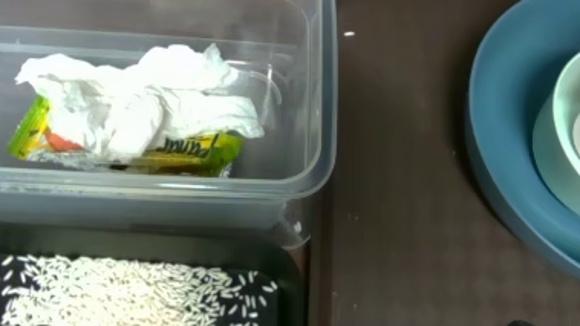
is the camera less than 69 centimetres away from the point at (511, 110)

yes

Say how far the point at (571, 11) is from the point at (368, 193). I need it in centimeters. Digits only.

18.7

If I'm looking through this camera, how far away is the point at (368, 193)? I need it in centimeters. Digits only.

31.1

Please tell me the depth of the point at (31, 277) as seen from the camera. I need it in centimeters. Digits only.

27.4

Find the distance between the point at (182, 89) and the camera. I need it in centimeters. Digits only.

29.4

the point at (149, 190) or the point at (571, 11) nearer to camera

point at (149, 190)

